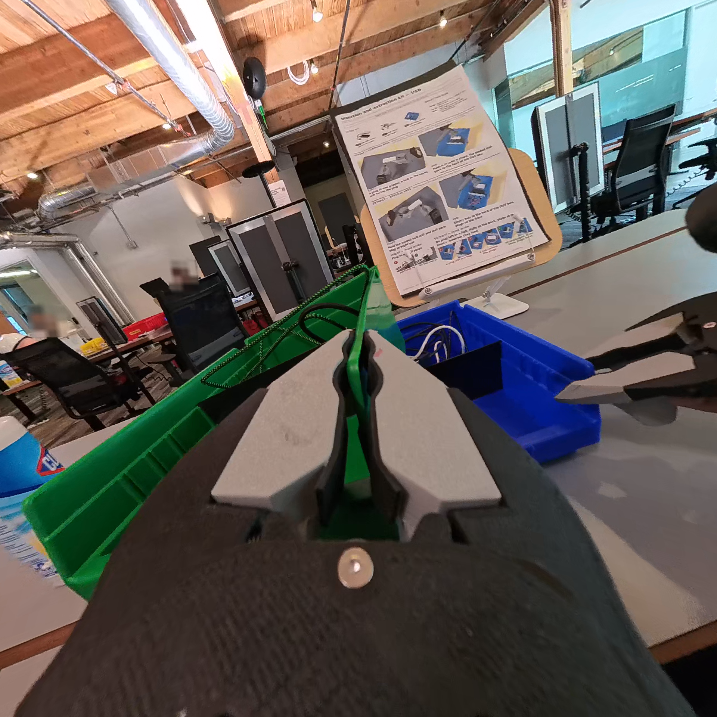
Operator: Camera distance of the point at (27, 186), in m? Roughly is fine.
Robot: Looks like 4.73 m.
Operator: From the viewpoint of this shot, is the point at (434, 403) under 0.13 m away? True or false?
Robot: True
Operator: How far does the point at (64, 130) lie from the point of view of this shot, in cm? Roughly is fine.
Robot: It's roughly 399 cm from the lens.
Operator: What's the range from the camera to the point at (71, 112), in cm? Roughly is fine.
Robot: The camera is 388 cm from the point at (71, 112).
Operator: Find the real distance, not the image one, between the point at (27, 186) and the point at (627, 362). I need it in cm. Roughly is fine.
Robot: Around 753 cm.
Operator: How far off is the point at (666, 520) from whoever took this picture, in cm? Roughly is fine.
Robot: Roughly 23 cm from the viewpoint.
